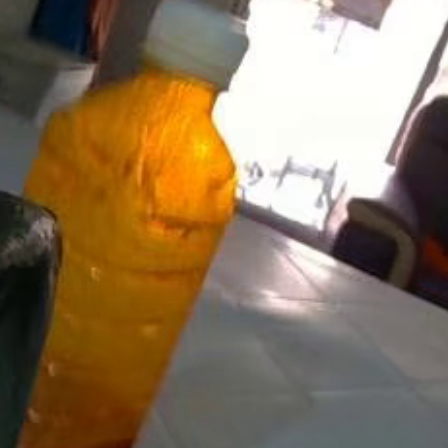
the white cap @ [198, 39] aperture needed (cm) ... 2
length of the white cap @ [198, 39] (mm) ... 28
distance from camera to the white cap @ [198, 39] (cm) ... 22
